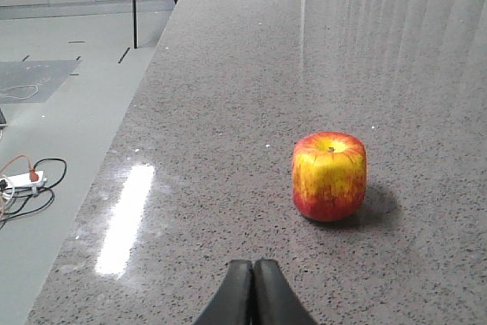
I need the width of the apple. 6.0 centimetres.
